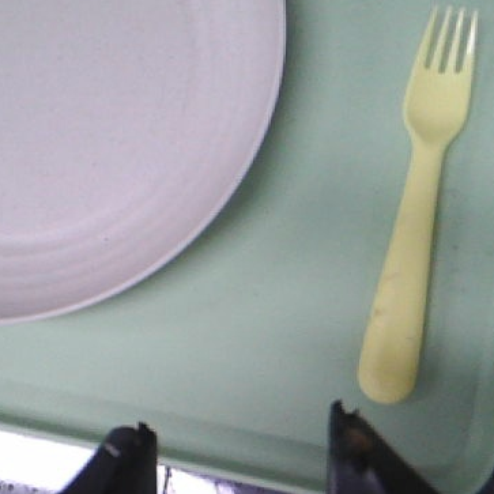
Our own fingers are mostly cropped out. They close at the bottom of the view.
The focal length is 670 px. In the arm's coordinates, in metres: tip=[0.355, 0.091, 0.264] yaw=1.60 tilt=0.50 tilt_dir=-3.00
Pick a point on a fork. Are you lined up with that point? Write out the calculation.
Fork: at (441, 76)
Spot straight below the gripper: (266, 420)
Gap right in the picture ≈ 0.076 m
Gap up in the picture ≈ 0.139 m
Picture right, in the arm's axes = (cos(yaw), sin(yaw)) = (cos(1.60), sin(1.60)) = (-0.029, 1.000)
Picture up, in the arm's axes = (-sin(yaw), cos(yaw)) = (-1.000, -0.029)
Move = gap right × picture right + gap up × picture up = 0.076 × (-0.029, 1.000) + 0.139 × (-1.000, -0.029) = (-0.141, 0.072) m
Target = tip + move = (0.355, 0.091) + (-0.141, 0.072) = (0.214, 0.163) m
Length of the move = √((-0.141)² + 0.072²) = 0.158 m
Lined up (within 0.02 m)? 0.158 ≥ 0.02, so no
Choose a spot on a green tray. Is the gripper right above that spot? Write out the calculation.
Green tray: at (229, 351)
Spot straight below the gripper: (266, 420)
Gap right in the picture ≈ -0.014 m
Gap up in the picture ≈ 0.028 m
Picture right, in the arm's axes = (cos(yaw), sin(yaw)) = (cos(1.60), sin(1.60)) = (-0.029, 1.000)
Picture up, in the arm's axes = (-sin(yaw), cos(yaw)) = (-1.000, -0.029)
Move = gap right × picture right + gap up × picture up = -0.014 × (-0.029, 1.000) + 0.028 × (-1.000, -0.029) = (-0.028, -0.015) m
Target = tip + move = (0.355, 0.091) + (-0.028, -0.015) = (0.327, 0.076) m
Length of the move = √((-0.028)² + (-0.015)²) = 0.032 m
Lined up (within 0.02 m)? 0.032 ≥ 0.02, so no
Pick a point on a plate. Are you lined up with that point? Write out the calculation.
Plate: at (60, 127)
Spot straight below the gripper: (266, 420)
Gap right in the picture ≈ -0.082 m
Gap up in the picture ≈ 0.123 m
Picture right, in the arm's axes = (cos(yaw), sin(yaw)) = (cos(1.60), sin(1.60)) = (-0.029, 1.000)
Picture up, in the arm's axes = (-sin(yaw), cos(yaw)) = (-1.000, -0.029)
Move = gap right × picture right + gap up × picture up = -0.082 × (-0.029, 1.000) + 0.123 × (-1.000, -0.029) = (-0.121, -0.086) m
Target = tip + move = (0.355, 0.091) + (-0.121, -0.086) = (0.234, 0.005) m
Length of the move = √((-0.121)² + (-0.086)²) = 0.148 m
Lined up (within 0.02 m)? 0.148 ≥ 0.02, so no
